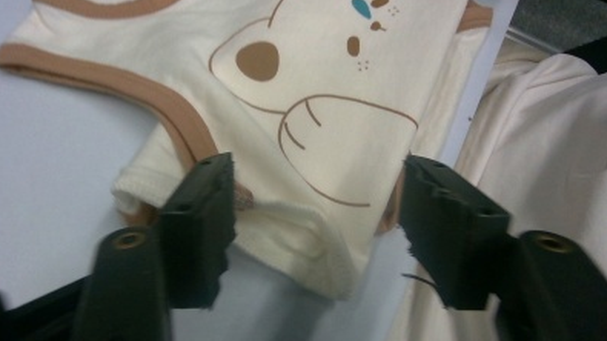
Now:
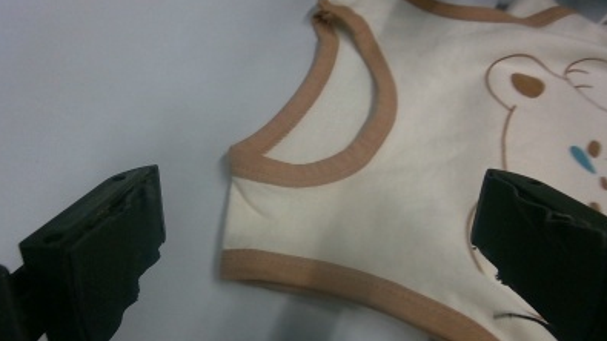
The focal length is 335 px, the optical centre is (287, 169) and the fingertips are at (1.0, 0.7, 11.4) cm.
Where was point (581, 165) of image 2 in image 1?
[359, 12]
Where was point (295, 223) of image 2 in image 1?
[78, 39]
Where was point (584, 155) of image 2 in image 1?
[366, 6]
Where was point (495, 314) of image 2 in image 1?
[200, 91]
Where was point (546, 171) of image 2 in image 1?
[317, 12]
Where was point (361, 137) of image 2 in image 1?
out of view
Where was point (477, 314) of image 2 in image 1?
[184, 88]
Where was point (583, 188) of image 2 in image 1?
[349, 26]
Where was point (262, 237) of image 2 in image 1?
[41, 42]
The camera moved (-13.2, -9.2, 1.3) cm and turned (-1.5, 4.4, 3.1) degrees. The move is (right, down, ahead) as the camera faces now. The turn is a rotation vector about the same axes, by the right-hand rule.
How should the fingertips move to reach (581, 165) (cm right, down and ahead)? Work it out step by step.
Match in image 1: (359, 12)
Lens distortion: small
With the camera's turn undone = (359, 12) rotated by (1.5, -4.4, -3.1) degrees = (324, 0)
Shift in x = 324 − 581 = -257 px
Pixels from centre = 324 − 287 = 37 px
Depth = (focal length × move right − pixels from centre × move ahead) ÷ shift = (335 × (-13.2) − 37 × 1.3) ÷ (-257) = (-4422 − 48.1) ÷ (-257) = -4470.1 ÷ (-257) = 17.4 cm
Right of the camera ≈ 15.5 cm
Down from the camera ≈ -0.2 cm
From the fingertips = (right, down, depth) − fingertips = (15.5, -0.2, 17.4) − (1.0, 0.7, 11.4) = (14.5, -0.9, 6.0) cm
If I closed now, would that point be between the fingertips? no
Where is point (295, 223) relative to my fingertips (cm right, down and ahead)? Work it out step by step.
Match in image 1: (78, 39)
Lens distortion: small
With the camera's turn undone = (78, 39) rotated by (1.5, -4.4, -3.1) degrees = (30, 34)
Shift in x = 30 − 295 = -265 px
Pixels from centre = 30 − 287 = -257 px
Depth = (focal length × move right − pixels from centre × move ahead) ÷ shift = (335 × (-13.2) − (-257) × 1.3) ÷ (-265) = (-4422 − (-334.1)) ÷ (-265) = -4087.9 ÷ (-265) = 15.4 cm
Right of the camera = (x − centre x) × depth ÷ focal length = (295 − 287) × 15.4 ÷ 335 = 0.4 cm
Down from the camera = (y − centre y) × depth ÷ focal length = (223 − 169) × 15.4 ÷ 335 = 2.5 cm
From the fingertips = (right, down, depth) − fingertips = (0.4, 2.5, 15.4) − (1.0, 0.7, 11.4) = (-0.6, 1.8, 4.0) cm
If I closed now, would that point be between the fingertips? no
